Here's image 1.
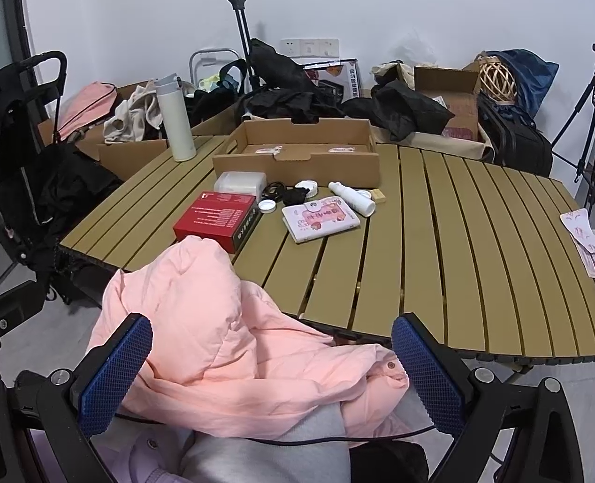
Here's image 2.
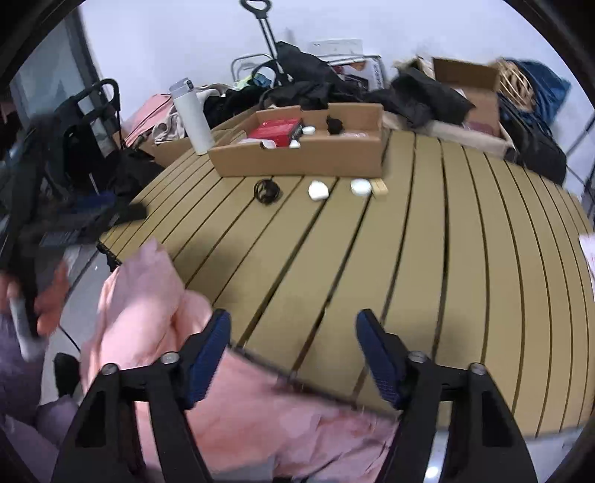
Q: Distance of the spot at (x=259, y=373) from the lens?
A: 7.6 in
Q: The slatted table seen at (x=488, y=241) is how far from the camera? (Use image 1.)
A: 15.7 in
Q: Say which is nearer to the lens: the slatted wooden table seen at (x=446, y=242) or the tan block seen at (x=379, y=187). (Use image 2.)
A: the slatted wooden table
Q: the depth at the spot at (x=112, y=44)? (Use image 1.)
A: 43.6 in
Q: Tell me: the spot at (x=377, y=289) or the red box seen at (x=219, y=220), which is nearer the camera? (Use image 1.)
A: the spot at (x=377, y=289)
